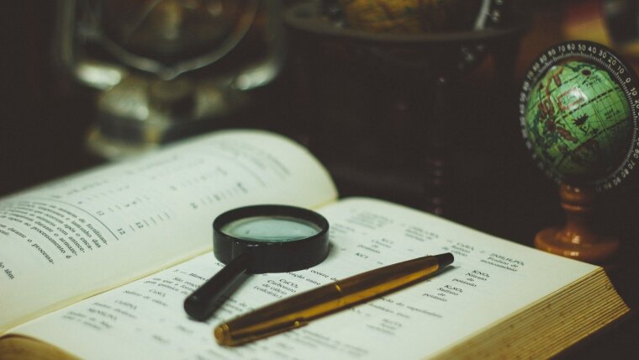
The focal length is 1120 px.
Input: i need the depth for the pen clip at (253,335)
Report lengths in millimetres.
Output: The pen clip at (253,335) sits about 545 mm away.
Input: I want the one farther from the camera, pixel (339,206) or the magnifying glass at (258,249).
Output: Probably pixel (339,206).
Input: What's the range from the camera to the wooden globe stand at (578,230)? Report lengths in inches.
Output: 25.9 in or so.
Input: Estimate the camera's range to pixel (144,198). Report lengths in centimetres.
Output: Pixel (144,198) sits about 67.7 cm away.
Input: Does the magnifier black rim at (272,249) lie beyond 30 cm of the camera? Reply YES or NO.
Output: YES.
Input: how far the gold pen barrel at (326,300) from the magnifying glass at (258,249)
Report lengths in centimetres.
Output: Around 6.1 cm.
